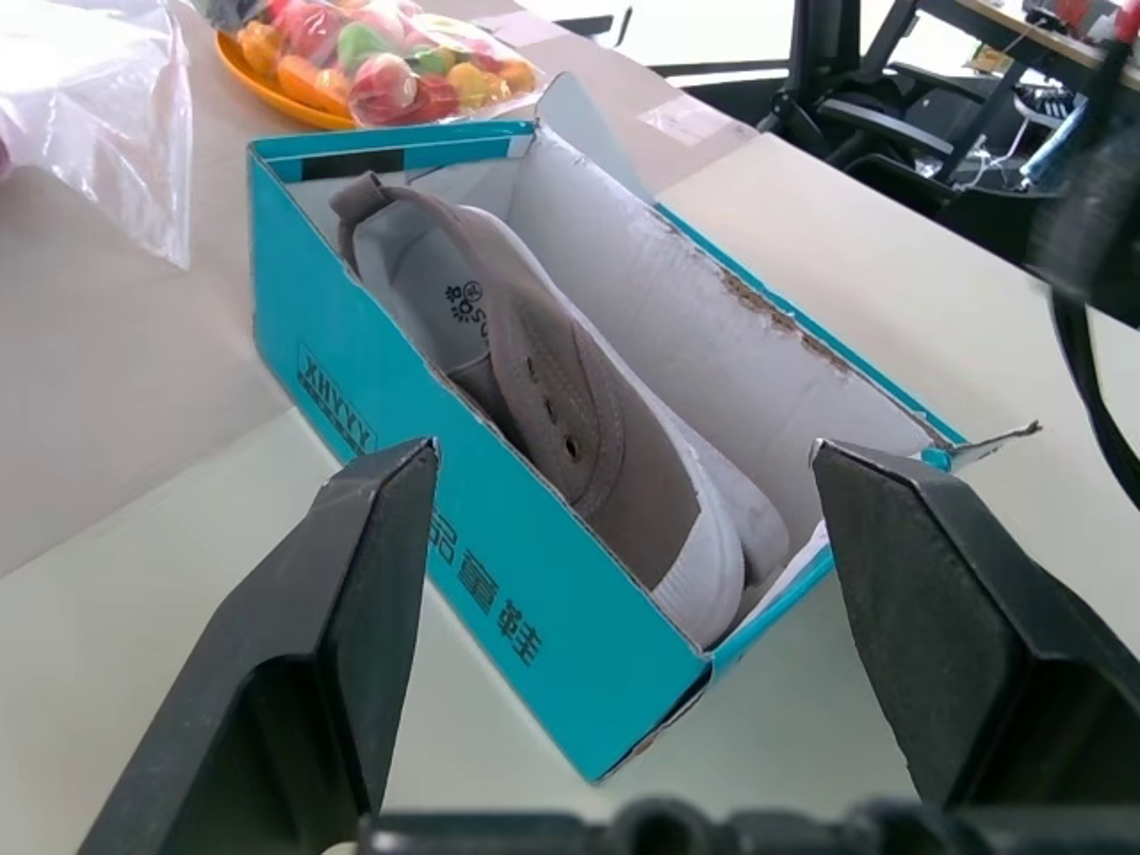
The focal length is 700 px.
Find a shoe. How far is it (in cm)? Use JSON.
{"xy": [618, 467], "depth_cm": 22.0}
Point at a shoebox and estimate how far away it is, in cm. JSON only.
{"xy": [745, 366], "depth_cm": 26.7}
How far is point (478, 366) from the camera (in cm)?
24.8
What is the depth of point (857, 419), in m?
0.241
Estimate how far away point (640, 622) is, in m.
0.161
